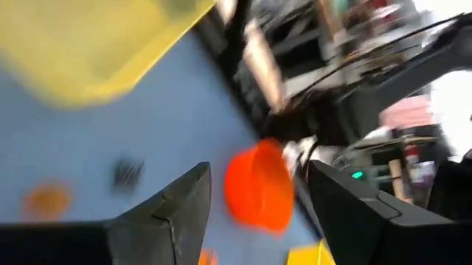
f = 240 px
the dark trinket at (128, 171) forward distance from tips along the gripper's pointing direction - 0.08 m
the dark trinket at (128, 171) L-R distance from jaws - Left: 0.10 m
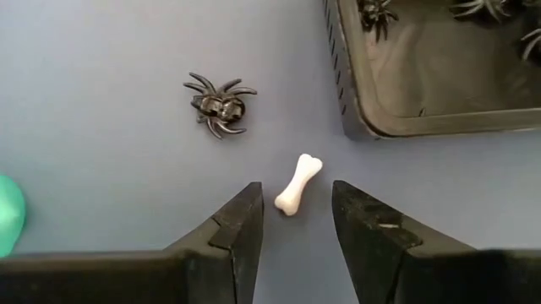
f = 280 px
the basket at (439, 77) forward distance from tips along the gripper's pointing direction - 0.04 m
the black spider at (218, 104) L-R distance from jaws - Left: 0.03 m
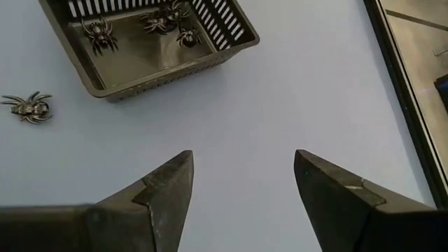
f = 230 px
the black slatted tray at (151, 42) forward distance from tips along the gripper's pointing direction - 0.15 m
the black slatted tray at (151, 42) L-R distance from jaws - Left: 0.08 m
